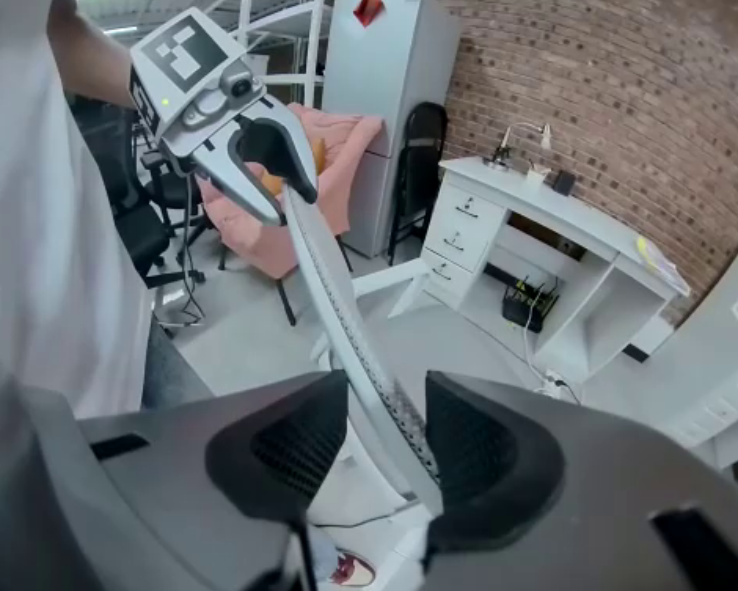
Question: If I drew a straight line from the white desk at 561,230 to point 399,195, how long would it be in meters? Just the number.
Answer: 0.847

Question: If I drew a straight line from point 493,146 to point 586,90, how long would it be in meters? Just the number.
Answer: 0.653

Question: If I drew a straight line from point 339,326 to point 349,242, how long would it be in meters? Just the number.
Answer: 1.499

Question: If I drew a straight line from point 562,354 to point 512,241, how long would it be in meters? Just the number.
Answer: 0.747

